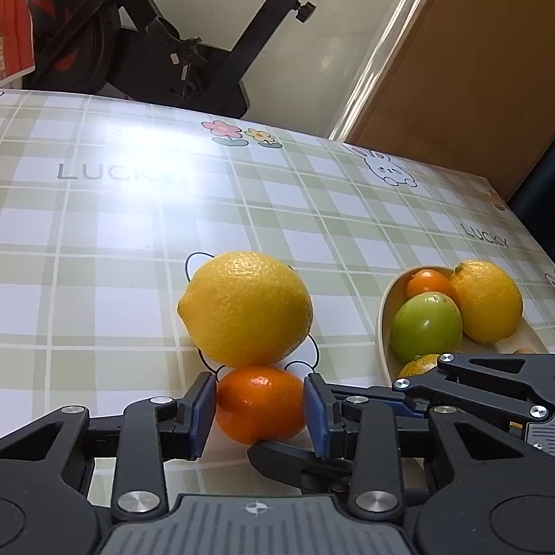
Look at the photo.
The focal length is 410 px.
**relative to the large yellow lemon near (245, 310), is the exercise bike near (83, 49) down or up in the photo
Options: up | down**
up

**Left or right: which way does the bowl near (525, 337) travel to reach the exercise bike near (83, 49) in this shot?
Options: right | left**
left

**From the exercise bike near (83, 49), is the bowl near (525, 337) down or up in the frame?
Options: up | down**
down

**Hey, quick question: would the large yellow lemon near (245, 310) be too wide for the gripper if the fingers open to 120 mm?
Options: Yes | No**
No

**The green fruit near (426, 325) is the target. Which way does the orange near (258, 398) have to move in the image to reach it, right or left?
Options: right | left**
right

